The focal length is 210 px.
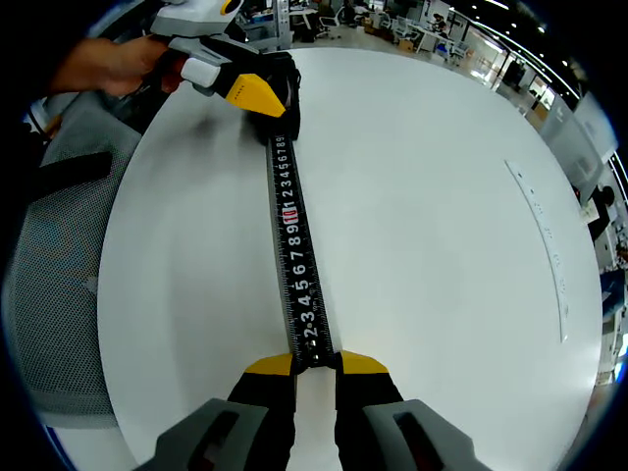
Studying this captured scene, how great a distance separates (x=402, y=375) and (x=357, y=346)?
0.142ft

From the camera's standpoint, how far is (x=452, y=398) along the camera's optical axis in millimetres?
112

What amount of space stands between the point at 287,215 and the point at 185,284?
100 mm

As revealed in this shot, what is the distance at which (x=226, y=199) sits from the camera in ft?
0.55

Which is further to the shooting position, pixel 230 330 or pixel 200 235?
pixel 200 235

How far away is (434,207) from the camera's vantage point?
16.8 cm

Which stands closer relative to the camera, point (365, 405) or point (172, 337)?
point (365, 405)

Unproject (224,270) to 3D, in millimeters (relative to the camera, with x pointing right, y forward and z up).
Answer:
(-71, 146, -16)

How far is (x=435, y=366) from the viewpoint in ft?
0.40

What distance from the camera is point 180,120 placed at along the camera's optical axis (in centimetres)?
22.3

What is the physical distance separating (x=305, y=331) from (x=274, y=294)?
0.136 feet

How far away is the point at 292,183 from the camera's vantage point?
14.5 centimetres

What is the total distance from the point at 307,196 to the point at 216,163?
4.22 inches

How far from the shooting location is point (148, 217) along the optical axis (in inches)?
6.40

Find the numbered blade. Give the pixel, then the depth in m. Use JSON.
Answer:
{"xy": [292, 236], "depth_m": 0.130}

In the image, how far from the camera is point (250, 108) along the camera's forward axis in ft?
0.44

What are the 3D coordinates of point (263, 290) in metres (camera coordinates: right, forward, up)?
(-0.038, 0.142, -0.029)

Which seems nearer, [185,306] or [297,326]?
[297,326]
